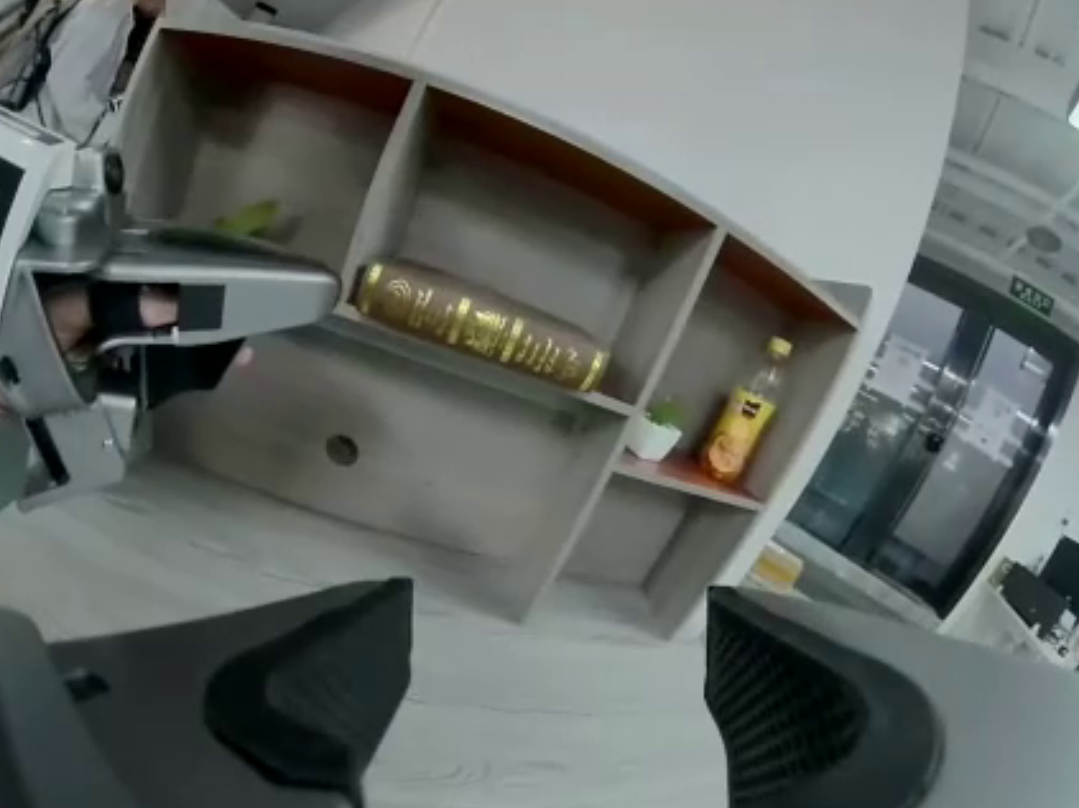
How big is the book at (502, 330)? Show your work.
Real size ≈ 22.7 cm
Opposite edges: (355, 280), (606, 366)
Apparent size = √((606 − 355)² + (366 − 280)²) = 265 px
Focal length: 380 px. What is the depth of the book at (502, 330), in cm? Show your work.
Distance from the camera = focal length × real size / apparent size = 380 × 22.7 / 265 = 32.6 cm
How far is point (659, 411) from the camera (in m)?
0.458
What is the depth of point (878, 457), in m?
2.471
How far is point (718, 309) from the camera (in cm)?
51.6
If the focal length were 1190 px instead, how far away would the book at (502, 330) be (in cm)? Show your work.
Distance from the camera = focal length × real size / apparent size = 1190 × 22.7 / 265 = 101.9 cm
